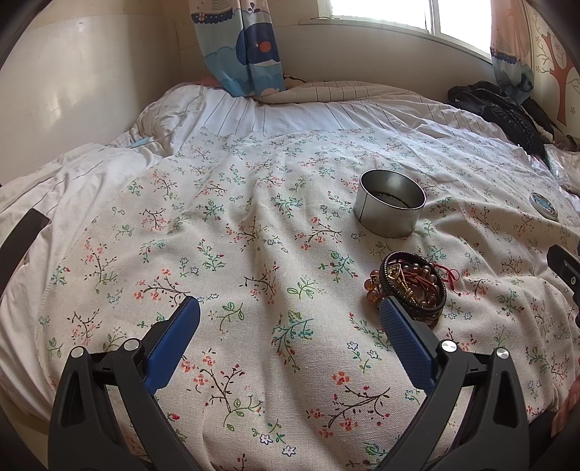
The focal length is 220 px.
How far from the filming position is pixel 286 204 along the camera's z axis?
31.7 cm

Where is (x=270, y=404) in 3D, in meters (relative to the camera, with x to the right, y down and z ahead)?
(-0.013, 0.125, 0.131)

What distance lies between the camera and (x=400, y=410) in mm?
103

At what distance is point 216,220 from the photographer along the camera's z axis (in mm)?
312

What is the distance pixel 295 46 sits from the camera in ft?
2.612

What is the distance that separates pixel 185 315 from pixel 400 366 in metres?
0.156

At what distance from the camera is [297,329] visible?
16.3 cm

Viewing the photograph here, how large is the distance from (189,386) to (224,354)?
0.044m

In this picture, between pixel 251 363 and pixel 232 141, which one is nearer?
pixel 251 363

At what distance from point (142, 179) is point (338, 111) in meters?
0.659

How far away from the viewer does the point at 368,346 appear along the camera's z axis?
154 mm

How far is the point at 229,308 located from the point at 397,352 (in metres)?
0.157

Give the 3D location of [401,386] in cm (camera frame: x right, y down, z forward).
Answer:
(8.2, 10.8, 11.8)

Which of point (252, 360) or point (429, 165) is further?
point (429, 165)

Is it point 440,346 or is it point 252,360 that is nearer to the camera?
point 440,346

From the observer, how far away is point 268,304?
208 millimetres

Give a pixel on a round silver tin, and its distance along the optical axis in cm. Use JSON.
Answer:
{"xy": [392, 207], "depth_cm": 24.9}

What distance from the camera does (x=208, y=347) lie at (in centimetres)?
16.9
